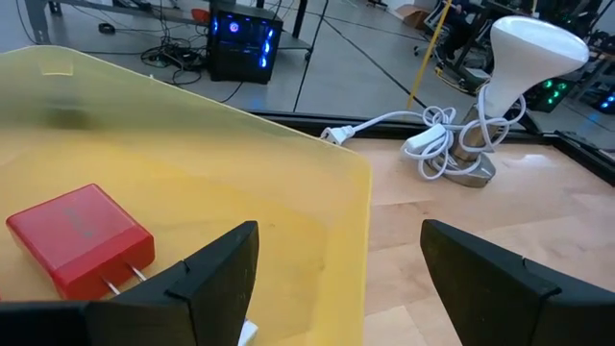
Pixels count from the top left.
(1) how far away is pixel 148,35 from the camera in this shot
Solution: I'd estimate 252 cm.
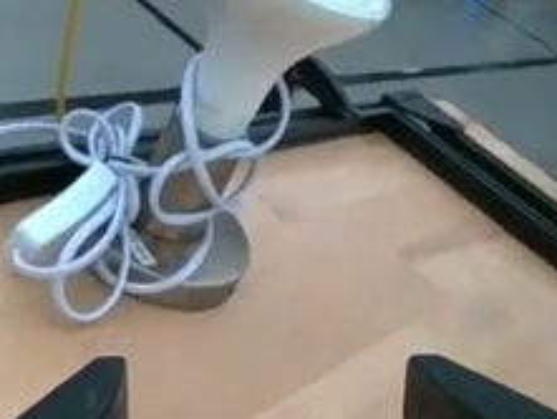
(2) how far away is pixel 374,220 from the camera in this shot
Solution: I'd estimate 56 cm.
